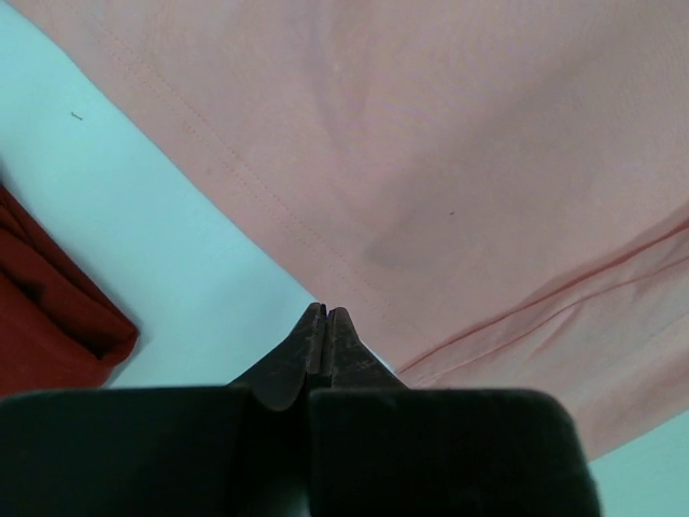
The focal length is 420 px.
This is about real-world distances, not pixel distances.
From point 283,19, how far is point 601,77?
124mm

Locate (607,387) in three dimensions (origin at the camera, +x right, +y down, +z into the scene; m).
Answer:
(0.120, 0.056, 0.192)

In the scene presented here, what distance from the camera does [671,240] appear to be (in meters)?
0.167

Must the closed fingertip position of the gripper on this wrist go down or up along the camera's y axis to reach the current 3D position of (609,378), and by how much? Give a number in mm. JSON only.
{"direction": "down", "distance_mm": 36}

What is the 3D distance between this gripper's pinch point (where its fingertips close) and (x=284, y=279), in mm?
64

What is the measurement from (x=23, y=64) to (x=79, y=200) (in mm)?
67

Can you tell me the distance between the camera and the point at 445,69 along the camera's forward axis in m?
0.164

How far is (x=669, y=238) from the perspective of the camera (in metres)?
0.166

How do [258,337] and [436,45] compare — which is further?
[258,337]

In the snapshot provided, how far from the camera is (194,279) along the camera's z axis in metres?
0.219

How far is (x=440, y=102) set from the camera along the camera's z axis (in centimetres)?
16.8

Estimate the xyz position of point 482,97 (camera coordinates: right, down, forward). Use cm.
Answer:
(5.3, -6.5, 16.4)

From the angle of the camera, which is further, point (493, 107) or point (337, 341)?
point (493, 107)

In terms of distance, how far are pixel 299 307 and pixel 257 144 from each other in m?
0.080

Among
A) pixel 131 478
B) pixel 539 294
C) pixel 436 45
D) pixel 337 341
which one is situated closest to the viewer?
pixel 131 478

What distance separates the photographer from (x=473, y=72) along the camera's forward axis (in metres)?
0.162

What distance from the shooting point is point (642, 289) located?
0.175 meters

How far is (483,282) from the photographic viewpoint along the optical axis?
0.614 ft

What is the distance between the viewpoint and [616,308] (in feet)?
0.591

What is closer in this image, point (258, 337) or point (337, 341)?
point (337, 341)

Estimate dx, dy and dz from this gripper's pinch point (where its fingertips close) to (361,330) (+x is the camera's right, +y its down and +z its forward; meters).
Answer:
(0.013, 0.016, 0.058)

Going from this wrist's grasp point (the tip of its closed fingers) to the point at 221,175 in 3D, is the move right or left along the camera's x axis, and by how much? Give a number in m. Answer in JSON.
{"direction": "left", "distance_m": 0.053}

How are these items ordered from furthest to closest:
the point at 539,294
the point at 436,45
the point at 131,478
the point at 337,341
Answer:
the point at 539,294 → the point at 436,45 → the point at 337,341 → the point at 131,478

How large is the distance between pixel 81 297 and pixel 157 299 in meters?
0.037

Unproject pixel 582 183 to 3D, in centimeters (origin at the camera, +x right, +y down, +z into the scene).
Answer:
(9.3, -3.2, 16.6)

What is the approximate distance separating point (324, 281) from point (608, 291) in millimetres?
125

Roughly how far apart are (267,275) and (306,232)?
1.23 inches
